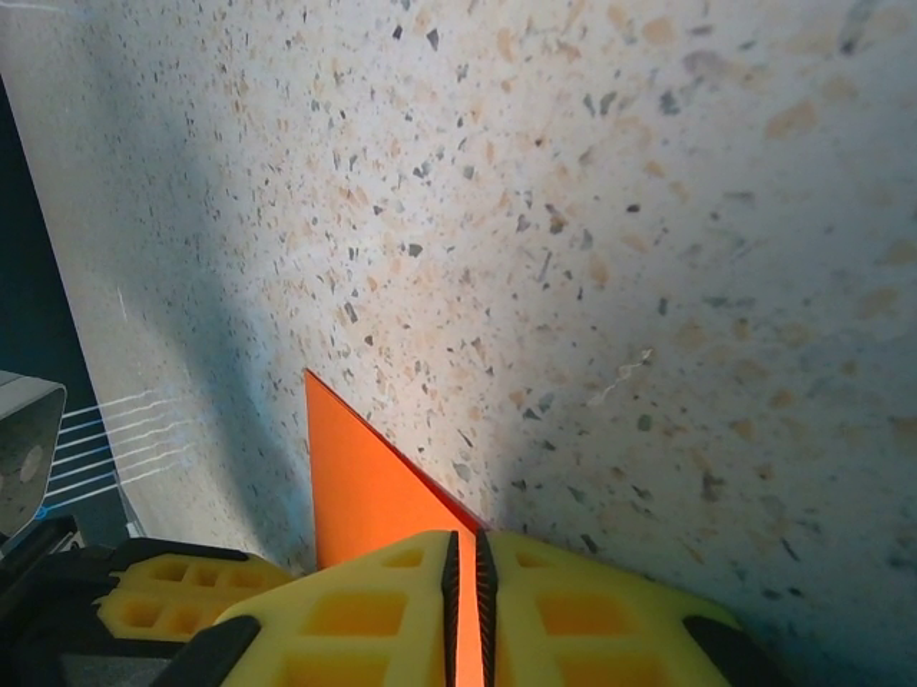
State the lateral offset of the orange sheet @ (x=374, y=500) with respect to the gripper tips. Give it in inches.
0.8 in to the left, approximately.

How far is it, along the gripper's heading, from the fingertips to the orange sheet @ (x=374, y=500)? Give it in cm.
Estimated 3.1 cm.

